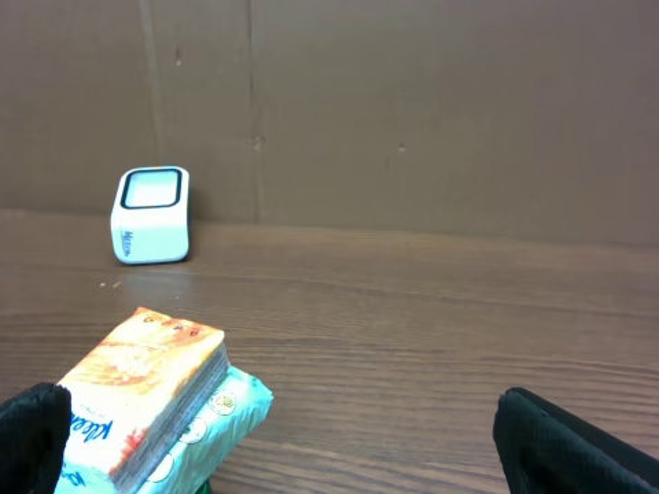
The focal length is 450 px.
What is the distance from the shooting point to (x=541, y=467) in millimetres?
83

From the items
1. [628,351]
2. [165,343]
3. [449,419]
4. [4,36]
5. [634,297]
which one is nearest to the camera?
[165,343]

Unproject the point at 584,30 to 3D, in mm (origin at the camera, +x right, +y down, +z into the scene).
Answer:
(273, -234, 506)

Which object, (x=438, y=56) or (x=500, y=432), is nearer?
(x=500, y=432)

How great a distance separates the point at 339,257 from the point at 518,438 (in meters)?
0.470

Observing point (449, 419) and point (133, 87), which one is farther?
point (133, 87)

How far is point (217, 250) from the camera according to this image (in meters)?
0.564

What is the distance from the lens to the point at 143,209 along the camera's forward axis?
51.0cm

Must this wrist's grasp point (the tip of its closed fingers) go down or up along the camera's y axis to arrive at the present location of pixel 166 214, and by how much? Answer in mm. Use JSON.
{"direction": "up", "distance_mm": 73}

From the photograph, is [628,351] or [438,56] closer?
[628,351]

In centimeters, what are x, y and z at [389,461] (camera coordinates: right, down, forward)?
(3.9, 14.1, 29.8)

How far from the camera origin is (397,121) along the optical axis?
56.7 centimetres

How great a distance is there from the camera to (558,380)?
14.82 inches

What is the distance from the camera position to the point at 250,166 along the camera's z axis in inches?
24.10

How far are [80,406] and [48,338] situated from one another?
28.5 centimetres

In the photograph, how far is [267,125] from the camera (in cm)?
58.5

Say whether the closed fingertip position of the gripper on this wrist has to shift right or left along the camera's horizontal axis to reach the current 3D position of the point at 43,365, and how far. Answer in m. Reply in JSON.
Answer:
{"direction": "left", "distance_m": 0.236}

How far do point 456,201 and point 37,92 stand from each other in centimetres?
60.9

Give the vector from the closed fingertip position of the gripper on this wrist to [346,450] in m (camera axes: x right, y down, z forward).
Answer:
(0.021, 0.103, 0.209)

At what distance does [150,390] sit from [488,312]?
36.9 centimetres

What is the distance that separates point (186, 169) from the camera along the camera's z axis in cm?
62.4

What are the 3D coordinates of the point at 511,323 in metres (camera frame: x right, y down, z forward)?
(0.172, 0.073, 0.444)

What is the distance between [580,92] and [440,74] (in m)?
0.156

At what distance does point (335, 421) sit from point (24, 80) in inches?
25.10

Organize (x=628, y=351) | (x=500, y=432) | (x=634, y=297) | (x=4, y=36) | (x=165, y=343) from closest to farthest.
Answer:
(x=500, y=432), (x=165, y=343), (x=628, y=351), (x=634, y=297), (x=4, y=36)

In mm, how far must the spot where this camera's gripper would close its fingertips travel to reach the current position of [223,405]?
110

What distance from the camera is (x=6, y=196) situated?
681 mm
